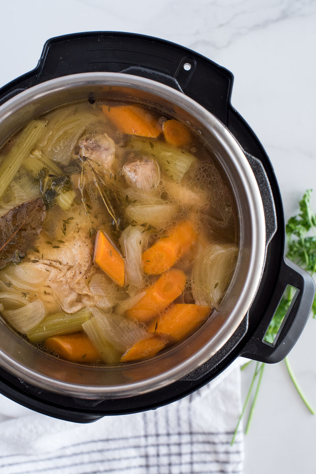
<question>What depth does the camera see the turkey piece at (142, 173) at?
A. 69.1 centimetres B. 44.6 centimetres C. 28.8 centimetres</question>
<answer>B</answer>
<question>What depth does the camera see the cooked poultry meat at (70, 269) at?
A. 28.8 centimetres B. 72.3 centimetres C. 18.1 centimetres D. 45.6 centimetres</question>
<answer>D</answer>
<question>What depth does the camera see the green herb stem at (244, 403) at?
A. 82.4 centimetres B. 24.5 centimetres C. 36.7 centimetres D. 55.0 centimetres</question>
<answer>D</answer>
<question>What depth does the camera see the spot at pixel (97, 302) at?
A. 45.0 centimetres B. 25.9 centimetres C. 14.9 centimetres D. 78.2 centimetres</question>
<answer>A</answer>
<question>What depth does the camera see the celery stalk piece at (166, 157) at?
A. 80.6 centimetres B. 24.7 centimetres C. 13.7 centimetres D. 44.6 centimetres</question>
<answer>D</answer>
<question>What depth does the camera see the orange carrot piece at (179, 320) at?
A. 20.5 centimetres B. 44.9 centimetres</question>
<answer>B</answer>
